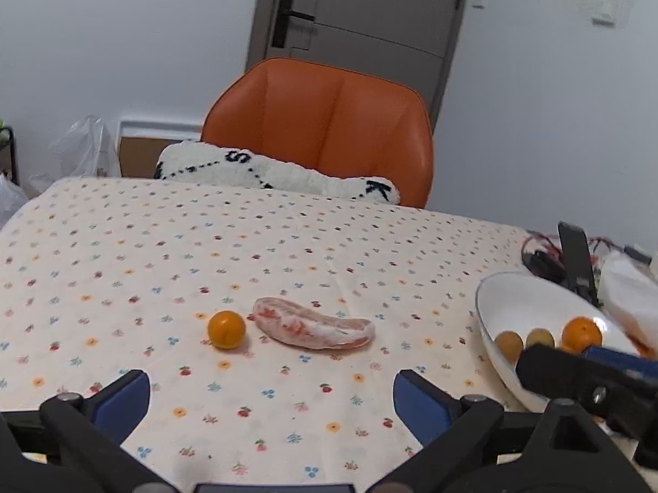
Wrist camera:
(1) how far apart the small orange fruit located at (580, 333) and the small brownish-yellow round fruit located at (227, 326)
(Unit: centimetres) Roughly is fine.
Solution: 31 cm
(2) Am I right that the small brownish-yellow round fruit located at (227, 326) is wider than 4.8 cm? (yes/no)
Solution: no
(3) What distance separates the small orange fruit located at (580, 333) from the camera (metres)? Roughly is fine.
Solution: 0.29 m
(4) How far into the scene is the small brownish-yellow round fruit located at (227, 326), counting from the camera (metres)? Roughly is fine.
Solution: 0.26 m
